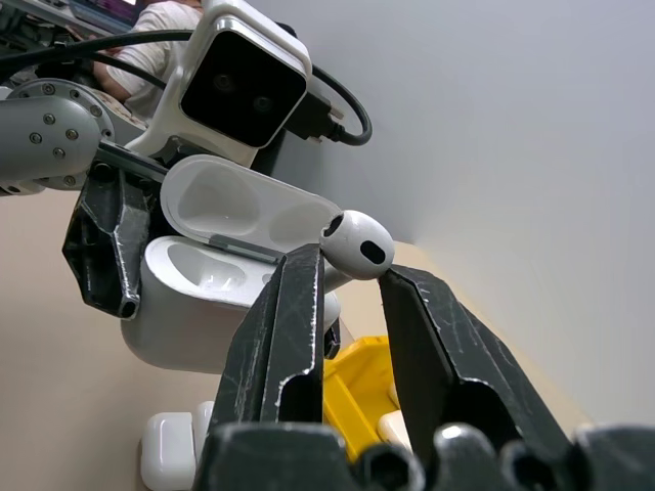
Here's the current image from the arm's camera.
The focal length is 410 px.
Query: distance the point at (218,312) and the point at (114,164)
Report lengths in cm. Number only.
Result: 6.9
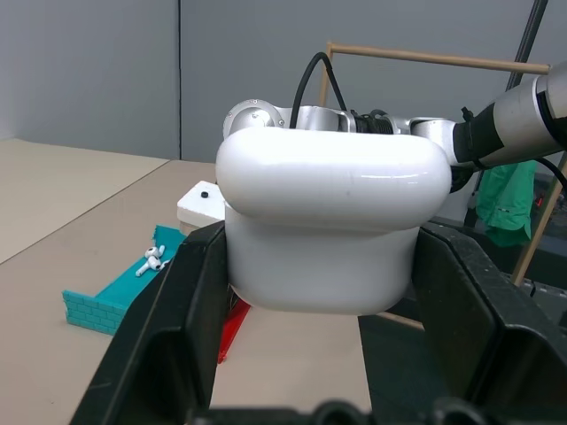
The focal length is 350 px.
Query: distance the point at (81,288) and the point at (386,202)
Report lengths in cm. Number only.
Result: 35.4
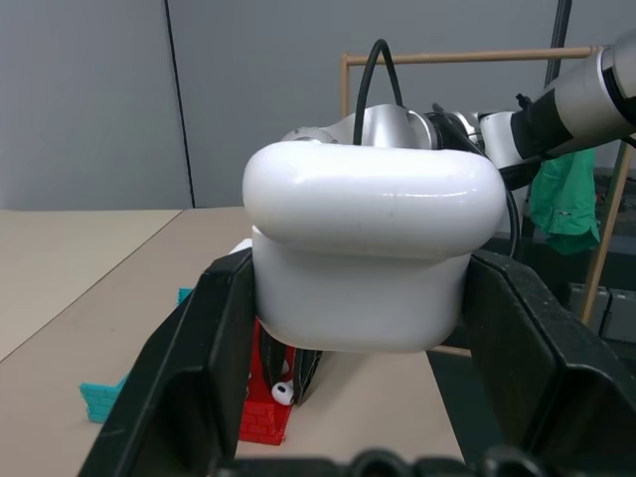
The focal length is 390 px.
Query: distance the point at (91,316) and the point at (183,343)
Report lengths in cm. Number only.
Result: 41.9
